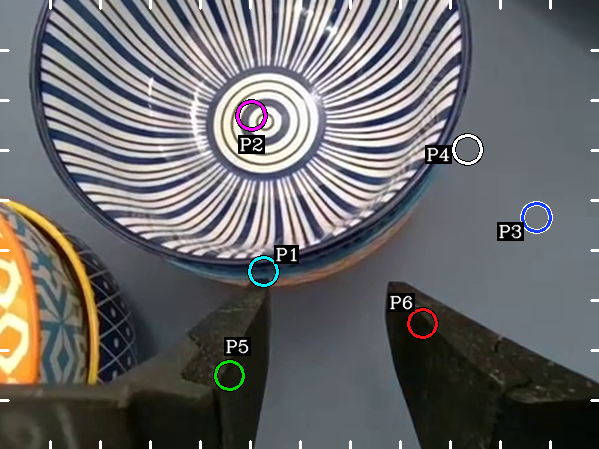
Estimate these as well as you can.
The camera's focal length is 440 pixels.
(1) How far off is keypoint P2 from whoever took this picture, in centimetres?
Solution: ~16.6 centimeters.
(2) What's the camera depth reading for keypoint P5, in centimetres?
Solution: ~6.4 centimeters.
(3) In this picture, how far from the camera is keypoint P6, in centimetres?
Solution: ~8.2 centimeters.
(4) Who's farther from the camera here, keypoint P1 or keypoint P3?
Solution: Keypoint P3.
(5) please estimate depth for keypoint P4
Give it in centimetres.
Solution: ~18.7 centimeters.
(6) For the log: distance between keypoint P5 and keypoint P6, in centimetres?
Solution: ~3.8 centimeters.
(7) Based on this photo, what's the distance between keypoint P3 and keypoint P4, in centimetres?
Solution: ~3.9 centimeters.
